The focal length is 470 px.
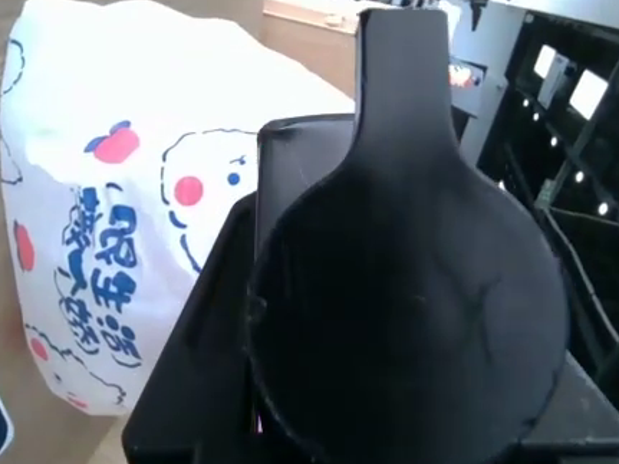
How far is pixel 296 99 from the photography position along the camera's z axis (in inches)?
10.87

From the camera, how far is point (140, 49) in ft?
0.88

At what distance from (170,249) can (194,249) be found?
12mm

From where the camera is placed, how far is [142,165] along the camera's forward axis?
22.2 centimetres

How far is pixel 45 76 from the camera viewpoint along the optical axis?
0.786ft

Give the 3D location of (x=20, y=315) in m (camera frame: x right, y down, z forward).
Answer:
(-0.208, 0.060, 0.331)

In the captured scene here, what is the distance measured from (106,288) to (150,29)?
0.523 ft

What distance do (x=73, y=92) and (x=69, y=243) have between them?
7.9 cm

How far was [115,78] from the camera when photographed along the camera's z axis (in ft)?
0.84

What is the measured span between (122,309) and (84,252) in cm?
3.6

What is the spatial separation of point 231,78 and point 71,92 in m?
0.09

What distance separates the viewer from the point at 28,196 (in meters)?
0.25

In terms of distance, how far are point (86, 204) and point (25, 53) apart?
87 mm

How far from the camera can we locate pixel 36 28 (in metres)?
0.24

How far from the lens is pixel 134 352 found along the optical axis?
242 mm

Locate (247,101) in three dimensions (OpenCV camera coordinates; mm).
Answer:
(-35, -73, 262)

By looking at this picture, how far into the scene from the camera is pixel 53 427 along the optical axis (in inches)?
16.81

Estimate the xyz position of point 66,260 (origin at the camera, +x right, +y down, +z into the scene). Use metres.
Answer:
(-0.127, 0.015, 0.242)
